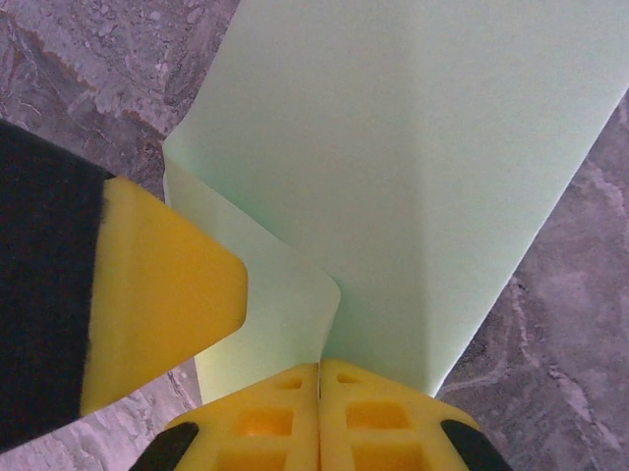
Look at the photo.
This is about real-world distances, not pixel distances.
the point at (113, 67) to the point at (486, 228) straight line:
12.8cm
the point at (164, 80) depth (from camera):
12.0cm
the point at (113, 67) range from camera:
12.9cm
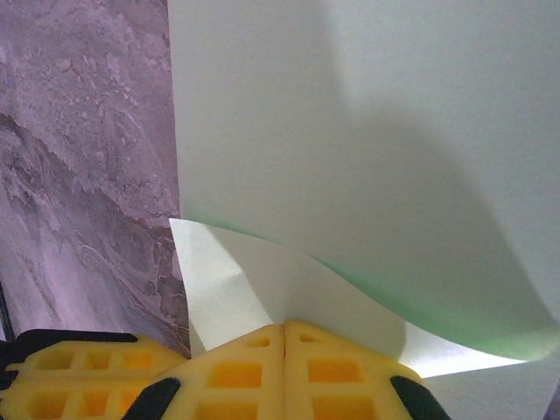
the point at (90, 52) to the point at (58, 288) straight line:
16.9cm
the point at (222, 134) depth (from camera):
9.4cm
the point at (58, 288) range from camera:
22.8cm
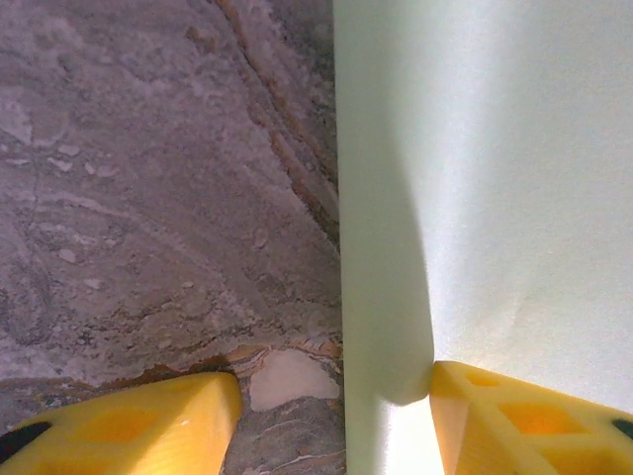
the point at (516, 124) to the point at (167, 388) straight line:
8.6cm
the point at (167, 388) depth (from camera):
7.6cm
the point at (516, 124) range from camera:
7.5cm
